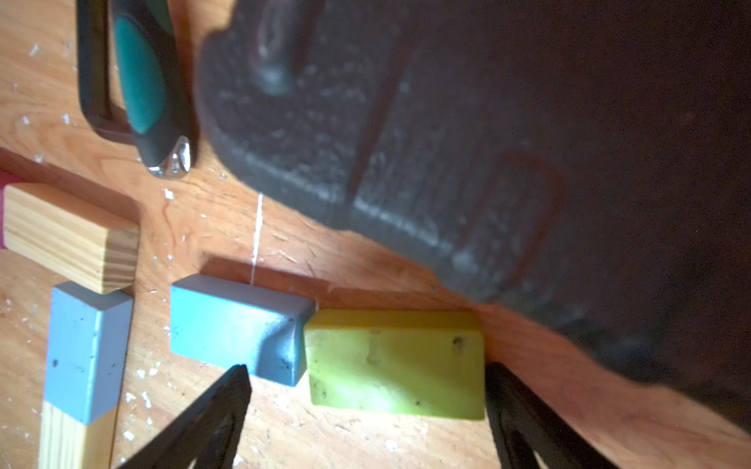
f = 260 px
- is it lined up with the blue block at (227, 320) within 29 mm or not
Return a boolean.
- False
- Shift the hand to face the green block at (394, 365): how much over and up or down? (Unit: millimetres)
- 9 mm to the right, 7 mm up.
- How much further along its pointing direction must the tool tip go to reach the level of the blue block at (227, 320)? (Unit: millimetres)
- Roughly 15 mm.
